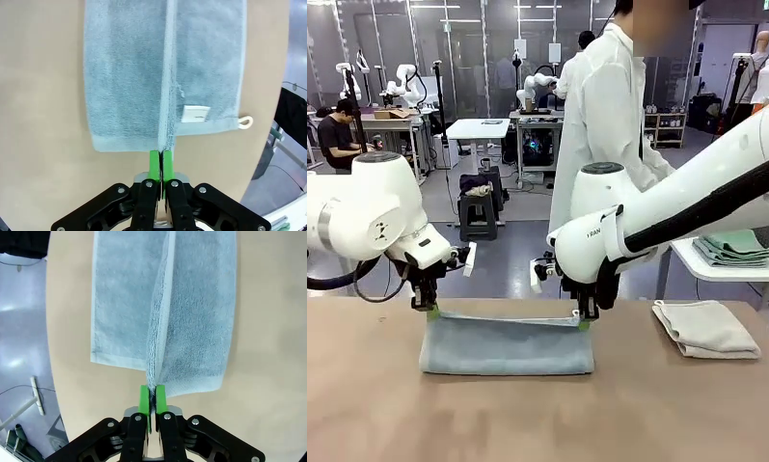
(1) Depth reading at the blue towel seen at (191, 323)?
a: 0.385m
b: 0.115m
c: 0.211m
Solution: c
(2) how far away is the spot at (121, 363) from the camera in this shot
a: 0.260m
b: 0.186m
Solution: a
(3) Give me the difference in range between the spot at (19, 319) and the spot at (234, 336), the first being farther.
a: 1.152m
b: 2.203m
Solution: a
(4) Need to know the nearer one: the spot at (109, 403) or the spot at (119, 317).
a: the spot at (109, 403)
b: the spot at (119, 317)
Solution: b
(5) The spot at (95, 268) vs the spot at (197, 433): is the first one farther from the camera?
a: Yes
b: No
Solution: a
(6) Determine the distance from the spot at (119, 317) to the blue towel seen at (191, 323).
a: 0.100m
b: 0.066m
c: 0.154m
Solution: a
(7) Please compute the straight-line distance between the spot at (121, 363) and the spot at (197, 433).
a: 0.039m
b: 0.085m
c: 0.184m
Solution: c
